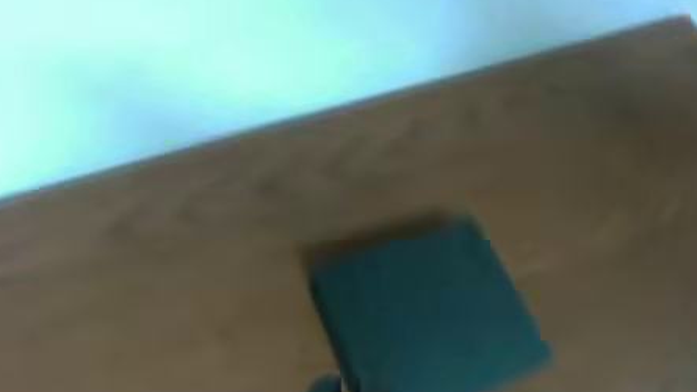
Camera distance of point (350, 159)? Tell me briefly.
The camera is 75.8 centimeters from point (350, 159).
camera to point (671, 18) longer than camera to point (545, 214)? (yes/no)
yes
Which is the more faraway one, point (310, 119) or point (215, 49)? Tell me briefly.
Point (310, 119) is the more distant one.
